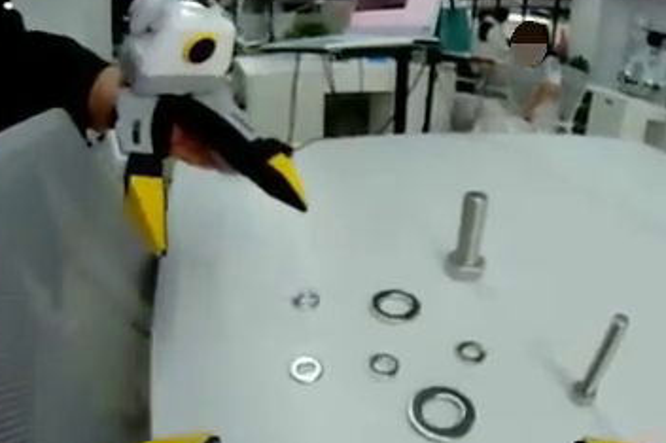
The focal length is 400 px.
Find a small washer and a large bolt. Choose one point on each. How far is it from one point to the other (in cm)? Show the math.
Small washer: pixel (392, 305), depth ≈ 27.5 cm
Large bolt: pixel (464, 264), depth ≈ 30.5 cm
Gap in the image plane ≈ 6.3 cm
Depth gap = 30.5 − 27.5 = 3.0 cm
Distance = √(gap in the image plane² + depth gap²) = √(6.3² + 3.0²) = 7.0 cm
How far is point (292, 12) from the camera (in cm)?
388.6
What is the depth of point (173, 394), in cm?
19.6
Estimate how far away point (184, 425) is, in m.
0.180
